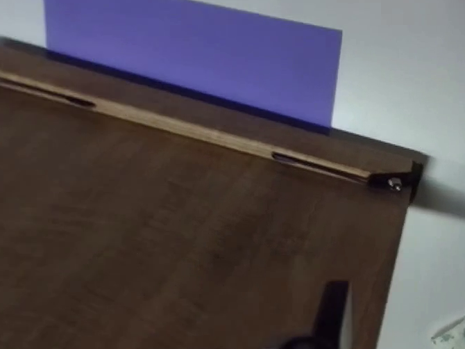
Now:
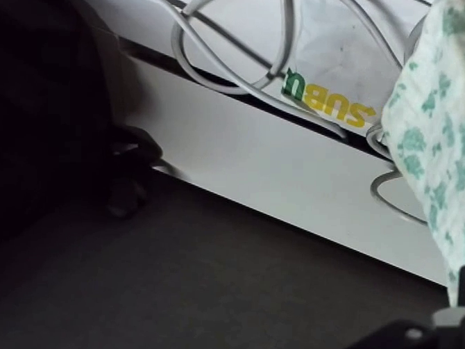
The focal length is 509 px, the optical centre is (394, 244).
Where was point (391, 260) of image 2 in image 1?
out of view
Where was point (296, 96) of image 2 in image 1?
out of view
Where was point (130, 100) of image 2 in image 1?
out of view
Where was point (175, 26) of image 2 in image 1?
out of view
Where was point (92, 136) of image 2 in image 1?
out of view
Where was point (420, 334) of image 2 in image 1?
on the gripper
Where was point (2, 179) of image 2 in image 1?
out of view
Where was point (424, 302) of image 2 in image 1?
out of view
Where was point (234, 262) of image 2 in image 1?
out of view
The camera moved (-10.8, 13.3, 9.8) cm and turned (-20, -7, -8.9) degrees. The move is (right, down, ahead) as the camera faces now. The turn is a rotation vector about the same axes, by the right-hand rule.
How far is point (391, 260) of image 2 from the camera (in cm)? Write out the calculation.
Same point in image 1: out of view, so can't triangulate
Depth ≈ 70.1 cm
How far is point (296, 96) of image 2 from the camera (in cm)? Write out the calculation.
Same point in image 1: out of view, so can't triangulate
Depth ≈ 55.4 cm
